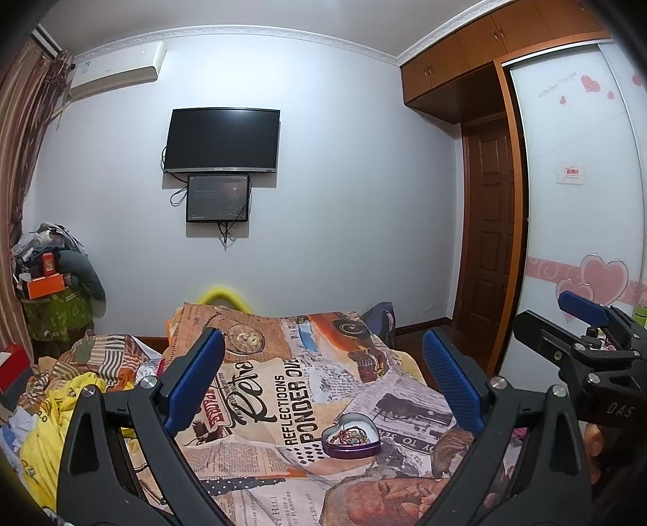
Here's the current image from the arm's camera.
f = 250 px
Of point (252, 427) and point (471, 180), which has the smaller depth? Point (252, 427) is in front.
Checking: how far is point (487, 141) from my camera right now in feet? Close to 5.4 ft.
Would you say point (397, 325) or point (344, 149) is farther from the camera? Point (397, 325), I'd say.
